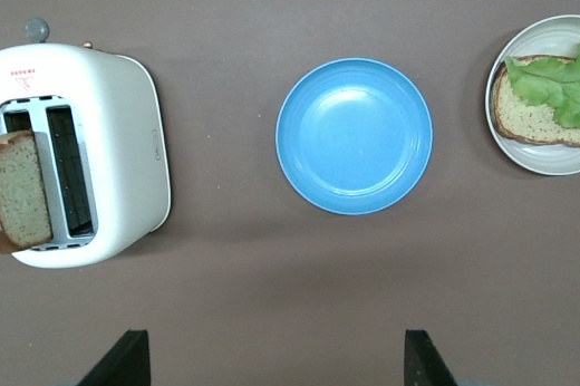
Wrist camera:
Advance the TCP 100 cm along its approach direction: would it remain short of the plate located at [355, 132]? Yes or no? No.
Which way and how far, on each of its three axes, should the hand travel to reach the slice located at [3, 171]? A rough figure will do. 25 cm to the left, 5 cm up, 21 cm forward.
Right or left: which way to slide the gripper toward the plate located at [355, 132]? Right.
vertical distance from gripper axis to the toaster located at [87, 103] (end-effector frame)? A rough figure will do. 11 cm up.
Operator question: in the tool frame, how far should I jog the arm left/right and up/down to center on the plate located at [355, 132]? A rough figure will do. 7 cm to the right, 8 cm up.
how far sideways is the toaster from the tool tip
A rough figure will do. 20 cm to the left.
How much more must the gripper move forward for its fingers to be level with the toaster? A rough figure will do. Approximately 26 cm.
